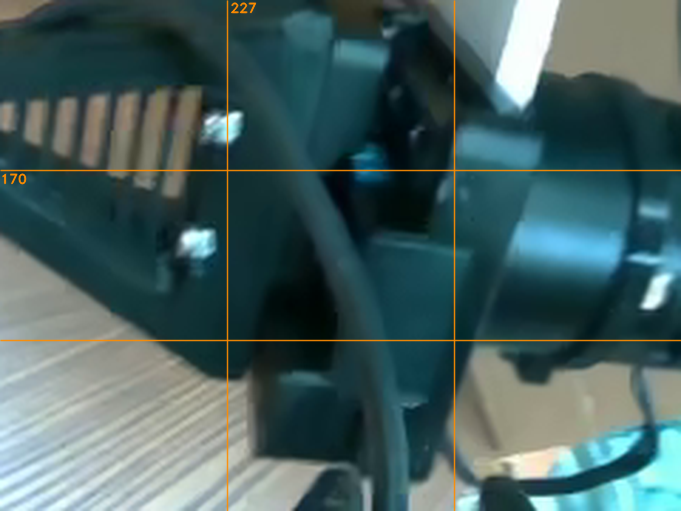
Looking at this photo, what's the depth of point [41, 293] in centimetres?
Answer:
56.4
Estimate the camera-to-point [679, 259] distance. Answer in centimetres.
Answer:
16.6
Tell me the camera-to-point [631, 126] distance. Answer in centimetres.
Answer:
16.5
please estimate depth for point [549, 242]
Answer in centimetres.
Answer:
16.0
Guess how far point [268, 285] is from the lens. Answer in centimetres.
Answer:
15.9
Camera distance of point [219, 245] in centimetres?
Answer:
15.7
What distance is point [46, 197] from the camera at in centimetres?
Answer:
16.2
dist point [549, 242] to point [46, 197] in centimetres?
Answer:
8.7
